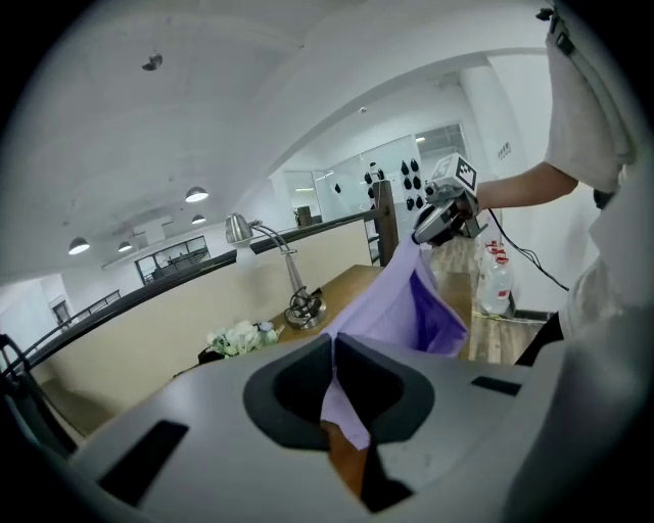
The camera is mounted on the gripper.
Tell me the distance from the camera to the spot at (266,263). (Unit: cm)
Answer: 54.8
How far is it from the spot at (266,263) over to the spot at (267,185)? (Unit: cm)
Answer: 329.7
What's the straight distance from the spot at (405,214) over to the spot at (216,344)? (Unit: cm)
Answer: 352.8
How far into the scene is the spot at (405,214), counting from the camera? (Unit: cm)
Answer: 303.3
